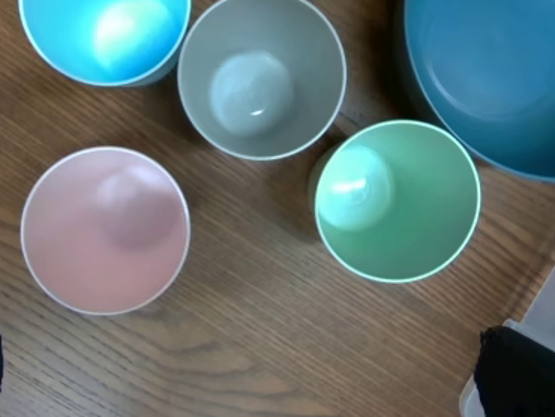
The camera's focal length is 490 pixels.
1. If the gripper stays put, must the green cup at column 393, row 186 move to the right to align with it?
Nope.
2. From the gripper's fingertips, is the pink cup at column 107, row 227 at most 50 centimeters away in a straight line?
Yep.
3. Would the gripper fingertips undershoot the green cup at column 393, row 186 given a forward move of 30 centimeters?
Nope.
